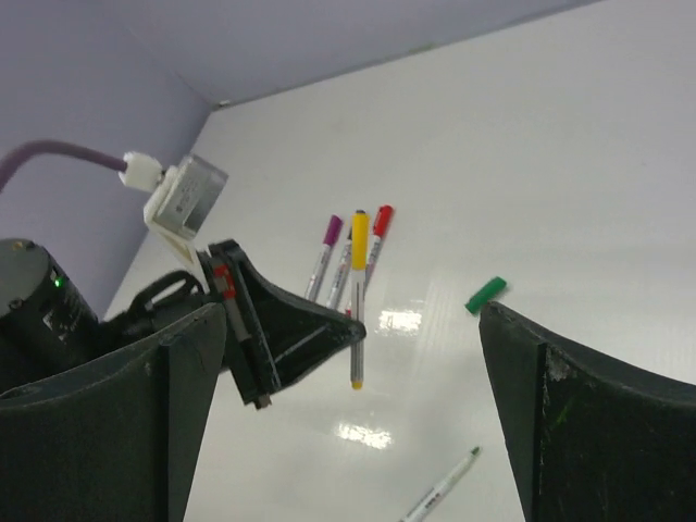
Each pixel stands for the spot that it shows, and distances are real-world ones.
Input: Give me the direct distance from the point at (x=620, y=264) to the point at (x=448, y=486).
Output: Best guess: 0.227m.
Input: Give me the direct distance from the point at (x=402, y=100) to the point at (x=424, y=454).
Output: Best guess: 0.456m.
Input: Give me the direct distance from the point at (x=158, y=370) to the point at (x=376, y=143).
Output: Best guess: 0.522m.
Input: Give the depth of the point at (x=620, y=264) relative to the camera.
Output: Close to 0.348m.
Input: From the camera, how far is the point at (x=424, y=454)?
Output: The camera is 0.355m from the point at (x=424, y=454).
Input: The point at (x=448, y=486) vs the point at (x=376, y=143): is the first one farther from the camera? Write 1 for yes and 0 for no.
Output: 0
Input: How far is the point at (x=272, y=338) from where the picture was taken?
Output: I'd say 0.268m.
